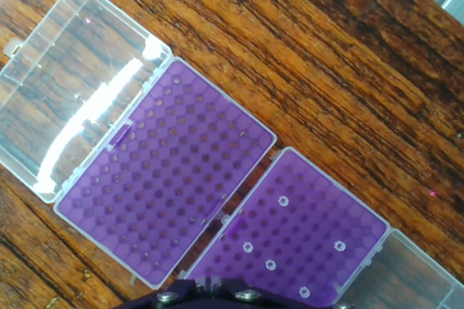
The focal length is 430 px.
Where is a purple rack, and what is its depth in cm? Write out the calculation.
Pixel: (299, 240)
Edges: (237, 210), (341, 290)
Size in pixels = sqrt((341 - 237)**2 + (290 - 210)**2) = 131 px
Real size ~ 8.1 cm
Depth = focal length * real size / size in pixels = 430 * 8.1 / 131 = 26.6 cm
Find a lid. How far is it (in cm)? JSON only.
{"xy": [61, 94], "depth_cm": 30.6}
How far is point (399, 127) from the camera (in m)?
0.312
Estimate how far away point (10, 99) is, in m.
0.305
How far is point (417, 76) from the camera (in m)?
0.312
